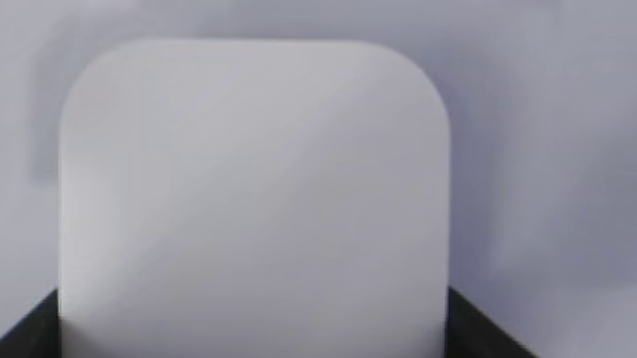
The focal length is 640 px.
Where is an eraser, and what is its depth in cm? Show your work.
Position in the image: (255, 267)
Opposite edges: (59, 284), (446, 284)
Apparent size = 446 − 59 = 387 px
True size ≈ 6.1 cm
Distance = focal length × true size ÷ apparent size = 640 × 6.1 ÷ 387 = 10.1 cm
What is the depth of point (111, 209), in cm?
10.0
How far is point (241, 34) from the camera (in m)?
0.126
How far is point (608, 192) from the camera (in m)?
0.132
